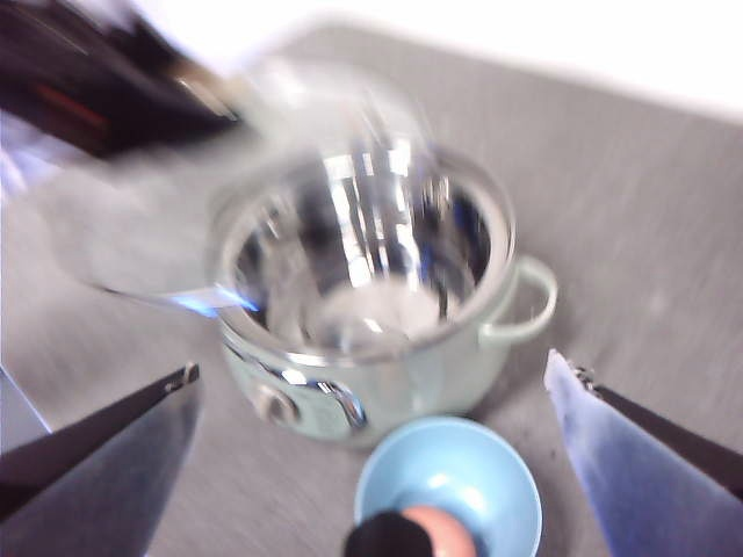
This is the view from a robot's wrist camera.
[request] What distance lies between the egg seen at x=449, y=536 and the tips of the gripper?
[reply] 8.6 inches
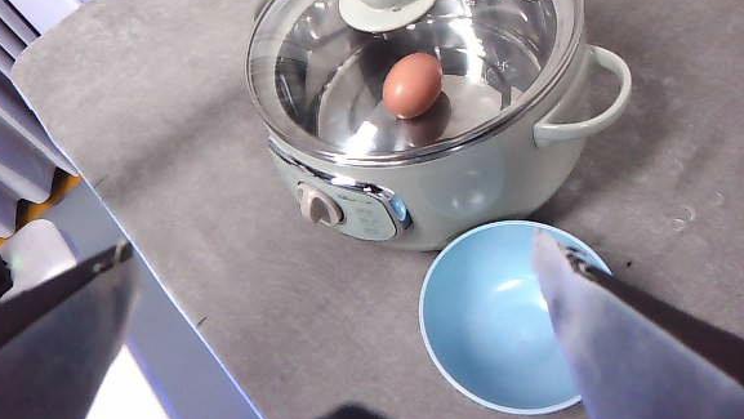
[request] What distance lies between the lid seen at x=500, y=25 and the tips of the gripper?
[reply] 14.9 inches
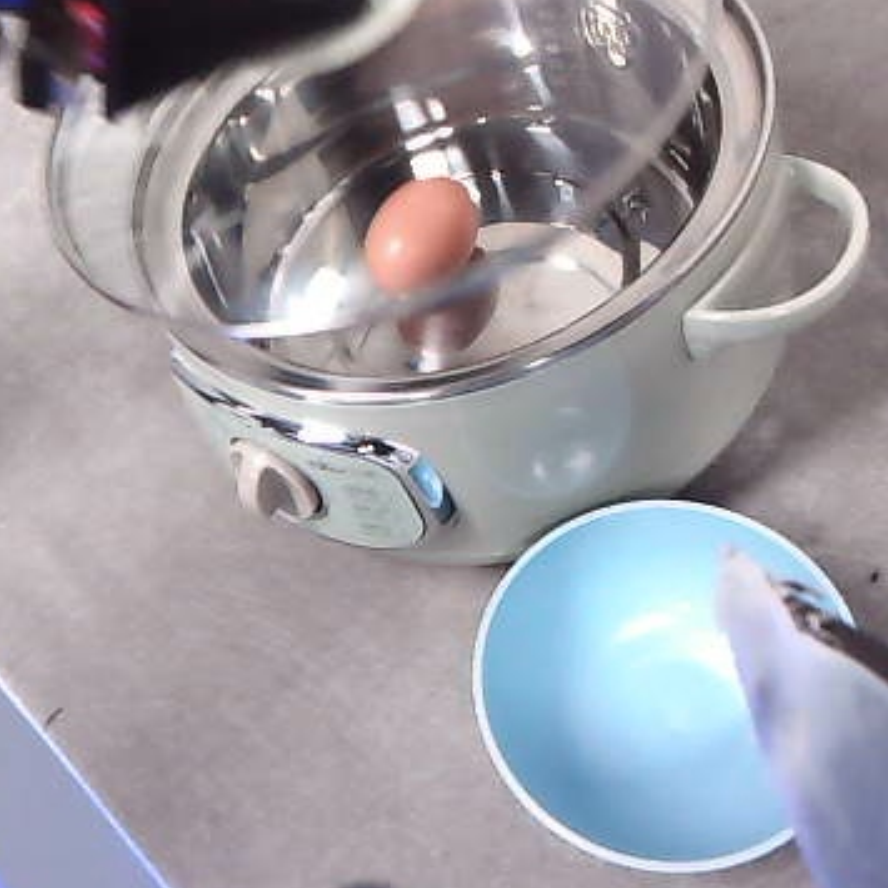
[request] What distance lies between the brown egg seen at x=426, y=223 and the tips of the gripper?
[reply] 12.4 inches
